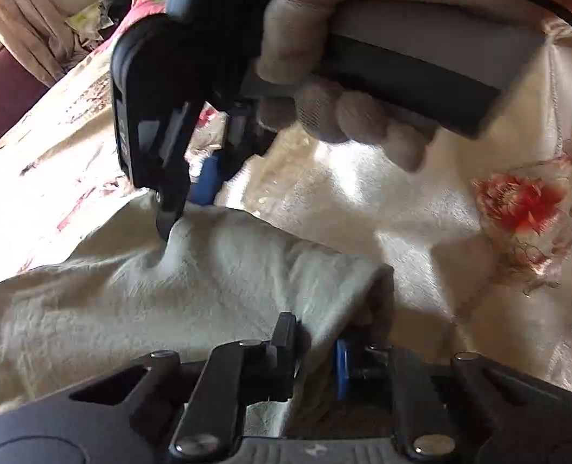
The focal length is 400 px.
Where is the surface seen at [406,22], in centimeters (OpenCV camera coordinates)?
(3.8, -6.8, 11.4)

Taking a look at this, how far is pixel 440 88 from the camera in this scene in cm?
11.5

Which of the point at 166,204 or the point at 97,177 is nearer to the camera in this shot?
the point at 166,204

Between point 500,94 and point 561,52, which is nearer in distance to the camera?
point 500,94

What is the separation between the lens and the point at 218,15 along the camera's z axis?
143mm

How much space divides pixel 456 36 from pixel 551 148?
132 millimetres

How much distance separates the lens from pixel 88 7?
5.659 feet

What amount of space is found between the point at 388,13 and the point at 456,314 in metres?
0.122

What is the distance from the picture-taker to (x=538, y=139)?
7.91 inches

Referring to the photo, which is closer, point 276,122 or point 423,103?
point 423,103

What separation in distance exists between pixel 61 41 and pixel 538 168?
2257mm

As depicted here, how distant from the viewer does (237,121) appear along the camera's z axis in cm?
22.2

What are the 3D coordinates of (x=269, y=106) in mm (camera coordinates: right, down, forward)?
(-7, -52, 163)

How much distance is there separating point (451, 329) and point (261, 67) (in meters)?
0.130

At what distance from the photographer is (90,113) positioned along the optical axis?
0.619 metres

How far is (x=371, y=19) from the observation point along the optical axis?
120 mm

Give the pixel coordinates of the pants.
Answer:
(161, 305)

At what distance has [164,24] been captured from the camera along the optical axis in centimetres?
14.1
